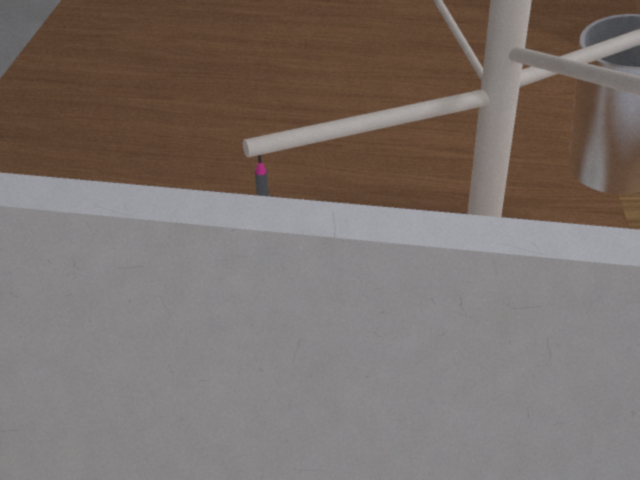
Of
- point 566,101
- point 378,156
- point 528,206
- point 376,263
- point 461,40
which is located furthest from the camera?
point 566,101

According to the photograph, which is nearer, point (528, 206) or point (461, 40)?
point (461, 40)

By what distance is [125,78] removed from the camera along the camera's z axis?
984 millimetres

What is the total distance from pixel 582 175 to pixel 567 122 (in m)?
0.218

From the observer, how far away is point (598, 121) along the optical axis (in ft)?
2.166

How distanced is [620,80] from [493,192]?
17.6 centimetres

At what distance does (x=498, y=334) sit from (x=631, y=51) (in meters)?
0.403

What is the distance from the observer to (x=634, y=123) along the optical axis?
25.55 inches

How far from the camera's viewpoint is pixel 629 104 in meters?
0.639

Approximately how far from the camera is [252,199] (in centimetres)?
36.0

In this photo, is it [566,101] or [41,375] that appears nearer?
[41,375]

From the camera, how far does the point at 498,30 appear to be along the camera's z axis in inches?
22.37

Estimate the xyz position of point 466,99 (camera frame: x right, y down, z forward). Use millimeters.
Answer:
(94, -90, 596)

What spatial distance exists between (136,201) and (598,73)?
0.271 m

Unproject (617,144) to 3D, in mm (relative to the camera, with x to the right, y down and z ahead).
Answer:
(212, -68, 664)

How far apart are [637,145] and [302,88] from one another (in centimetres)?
39.6

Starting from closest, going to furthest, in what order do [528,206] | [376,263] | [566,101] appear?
[376,263]
[528,206]
[566,101]

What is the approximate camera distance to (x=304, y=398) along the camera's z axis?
40.9cm

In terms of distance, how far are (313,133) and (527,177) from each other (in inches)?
13.46

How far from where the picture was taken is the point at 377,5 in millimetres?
1090

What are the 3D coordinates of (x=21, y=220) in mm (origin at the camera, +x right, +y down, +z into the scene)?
(-117, -8, 364)

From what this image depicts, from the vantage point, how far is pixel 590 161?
2.254 feet
